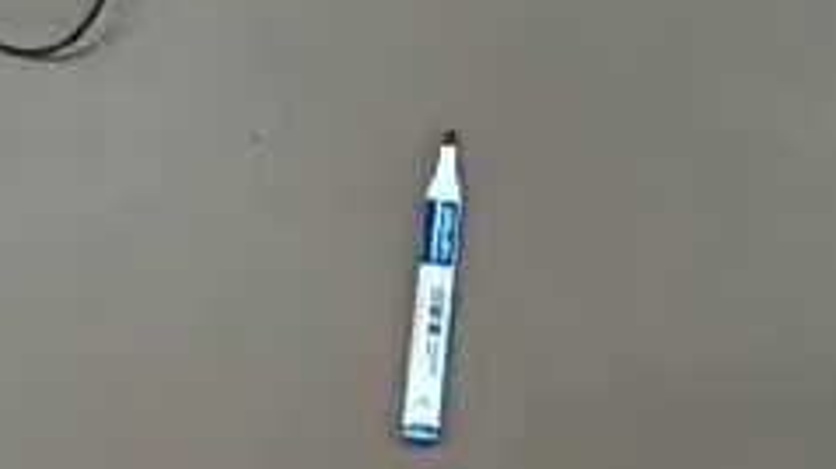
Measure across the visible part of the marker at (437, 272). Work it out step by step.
Physical size ~ 13.6 cm
Endpoints: (420, 446), (452, 133)
Size in the image = sqrt((452 - 420)**2 + (446 - 133)**2) = 315 px
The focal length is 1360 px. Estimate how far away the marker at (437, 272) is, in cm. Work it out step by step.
Depth = focal length * physical size / size in the image = 1360 * 13.6 / 315 = 58.7 cm
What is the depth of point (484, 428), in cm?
60.3
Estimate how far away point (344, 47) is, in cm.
58.9
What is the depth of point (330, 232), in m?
0.60
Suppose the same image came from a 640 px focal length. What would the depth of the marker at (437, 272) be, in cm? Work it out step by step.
Depth = focal length * physical size / size in the image = 640 * 13.6 / 315 = 27.6 cm
